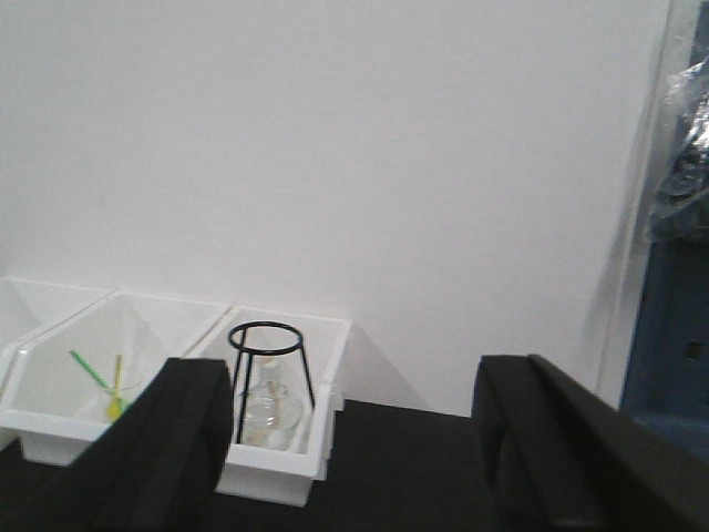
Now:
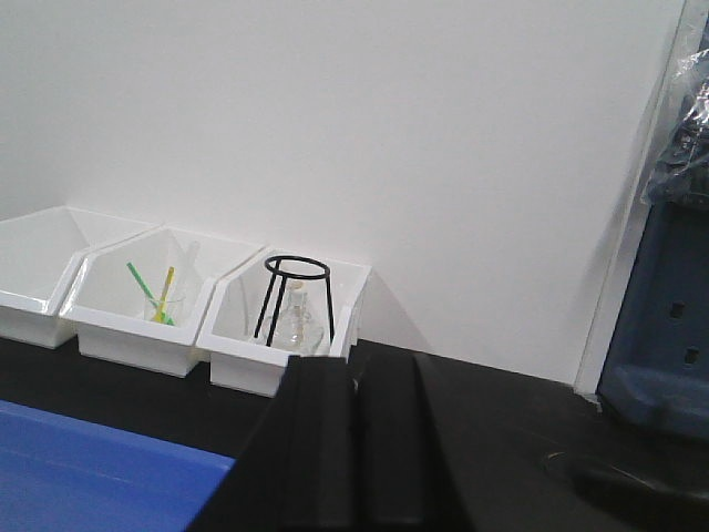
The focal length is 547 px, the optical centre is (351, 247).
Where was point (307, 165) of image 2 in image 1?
[272, 216]
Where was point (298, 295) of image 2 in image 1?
[270, 369]
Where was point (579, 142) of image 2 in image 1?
[569, 172]
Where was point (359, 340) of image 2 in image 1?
[347, 402]
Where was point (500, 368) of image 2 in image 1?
hidden
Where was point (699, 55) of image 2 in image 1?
[692, 71]
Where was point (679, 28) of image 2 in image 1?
[669, 41]
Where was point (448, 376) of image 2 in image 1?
[445, 440]
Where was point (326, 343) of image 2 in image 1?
[307, 417]
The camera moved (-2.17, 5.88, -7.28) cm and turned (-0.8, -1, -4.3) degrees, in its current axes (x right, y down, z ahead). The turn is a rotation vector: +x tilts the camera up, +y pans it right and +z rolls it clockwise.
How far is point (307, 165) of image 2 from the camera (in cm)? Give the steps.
Match in image 1: (272, 216)
Lens distortion: small
Without the rotation = (272, 216) rotated by (0.8, 1, 4.3) degrees = (284, 203)
Parallax in y = 203 - 165 = 38 px
Pixels from centre = 203 - 247 = -44 px
Depth = (focal length * move down - pixels from centre * move ahead) / parallax = (547 * 5.88 - (-44) * (-7.28)) / 38 = (3216.36 - 320.32) / 38 = 2896.04 / 38 = 76.2 cm
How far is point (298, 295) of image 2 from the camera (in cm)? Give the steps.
Match in image 1: (270, 369)
Lens distortion: small
Without the rotation = (270, 369) rotated by (0.8, 1, 4.3) degrees = (271, 355)
Parallax in y = 355 - 295 = 60 px
Pixels from centre = 355 - 247 = 108 px
Depth = (focal length * move down - pixels from centre * move ahead) / parallax = (547 * 5.88 - 108 * (-7.28)) / 60 = (3216.36 - (-786.24)) / 60 = 4002.6 / 60 = 66.7 cm
